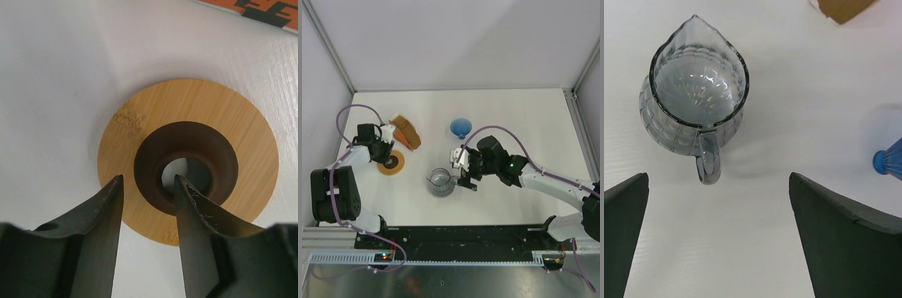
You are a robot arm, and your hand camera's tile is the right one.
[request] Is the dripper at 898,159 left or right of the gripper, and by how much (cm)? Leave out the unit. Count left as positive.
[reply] -19.4
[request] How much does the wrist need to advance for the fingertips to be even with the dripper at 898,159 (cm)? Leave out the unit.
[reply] 7.5
